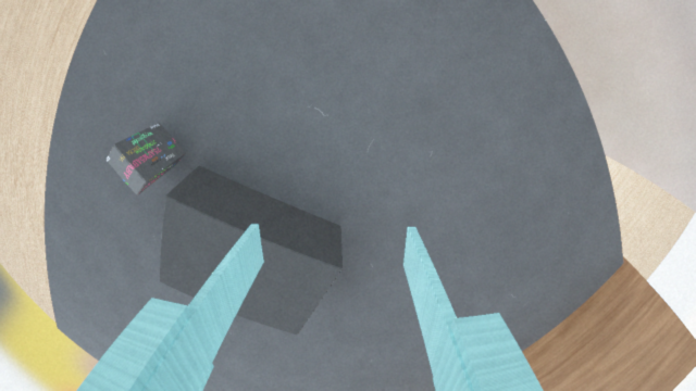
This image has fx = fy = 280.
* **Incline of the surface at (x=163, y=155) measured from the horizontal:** 90°
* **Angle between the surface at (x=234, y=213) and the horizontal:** 90°
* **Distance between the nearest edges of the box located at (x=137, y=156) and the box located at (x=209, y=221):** 1.6 centimeters
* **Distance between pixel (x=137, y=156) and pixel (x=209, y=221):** 6.9 centimeters
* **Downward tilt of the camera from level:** 63°
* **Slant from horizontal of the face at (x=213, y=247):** 0°
